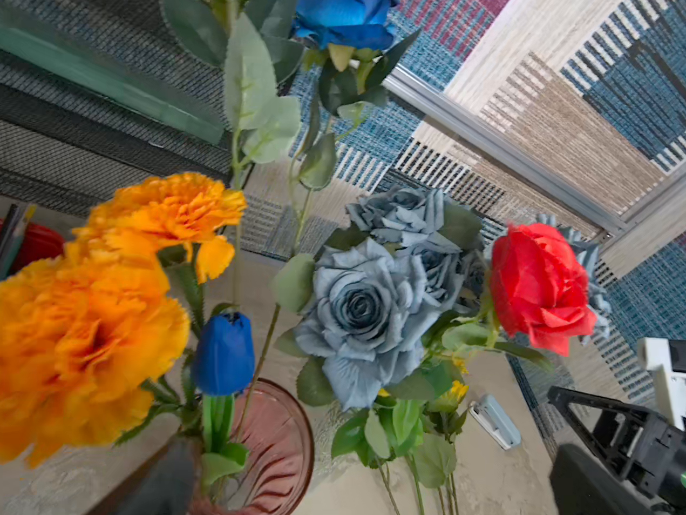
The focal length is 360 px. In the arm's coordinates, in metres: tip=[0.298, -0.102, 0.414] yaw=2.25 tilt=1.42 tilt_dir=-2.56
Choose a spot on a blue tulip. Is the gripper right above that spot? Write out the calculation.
Blue tulip: at (223, 354)
Where the gripper would land: below the image
Gap right in the image: about -0.041 m
Gap up in the image: about 0.075 m
Image right, in the arm's axes = (cos(yaw), sin(yaw)) = (cos(2.25), sin(2.25)) = (-0.628, 0.778)
Image up, in the arm's axes = (-sin(yaw), cos(yaw)) = (-0.778, -0.628)
Move = gap right * image right + gap up * image up = -0.041 * (-0.628, 0.778) + 0.075 * (-0.778, -0.628) = (-0.033, -0.079) m
Target = tip + move = (0.298, -0.102) + (-0.033, -0.079) = (0.265, -0.181) m
Length of the move = sqrt((-0.033)^2 + (-0.079)^2) = 0.086 m
Lined up (within 0.02 m)? 0.086 >= 0.02, so no
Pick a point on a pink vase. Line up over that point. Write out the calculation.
Pink vase: at (263, 463)
Where the gripper would land: below the image
Gap right in the image: about 0.026 m
Gap up in the image: about 0.093 m
Image right, in the arm's axes = (cos(yaw), sin(yaw)) = (cos(2.25), sin(2.25)) = (-0.628, 0.778)
Image up, in the arm's axes = (-sin(yaw), cos(yaw)) = (-0.778, -0.628)
Move = gap right * image right + gap up * image up = 0.026 * (-0.628, 0.778) + 0.093 * (-0.778, -0.628) = (-0.089, -0.038) m
Target = tip + move = (0.298, -0.102) + (-0.089, -0.038) = (0.209, -0.140) m
Length of the move = sqrt((-0.089)^2 + (-0.038)^2) = 0.097 m
Lined up before the move (within 0.02 m)? 0.097 >= 0.02, so no
